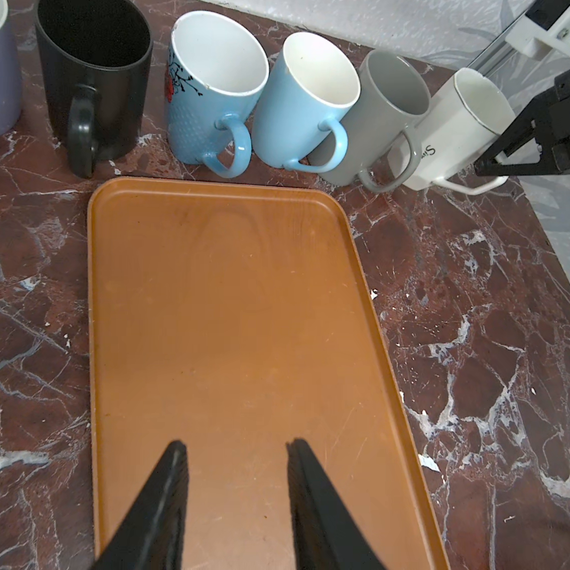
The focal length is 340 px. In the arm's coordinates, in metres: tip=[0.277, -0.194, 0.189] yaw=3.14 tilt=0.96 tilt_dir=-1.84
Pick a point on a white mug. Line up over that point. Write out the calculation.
White mug: at (458, 122)
Where the gripper would land: (146, 449)
Gap right in the image ~ 0.266 m
Gap up in the image ~ 0.275 m
Image right, in the arm's axes = (cos(yaw), sin(yaw)) = (cos(3.14), sin(3.14)) = (-1.000, 0.002)
Image up, in the arm's axes = (-sin(yaw), cos(yaw)) = (-0.002, -1.000)
Move = gap right * image right + gap up * image up = 0.266 * (-1.000, 0.002) + 0.275 * (-0.002, -1.000) = (-0.267, -0.274) m
New position = tip + move = (0.277, -0.194) + (-0.267, -0.274) = (0.010, -0.468) m
Length of the move = sqrt((-0.267)**2 + (-0.274)**2) = 0.383 m
Lined up already (within 0.02 m)? 0.383 >= 0.02, so no
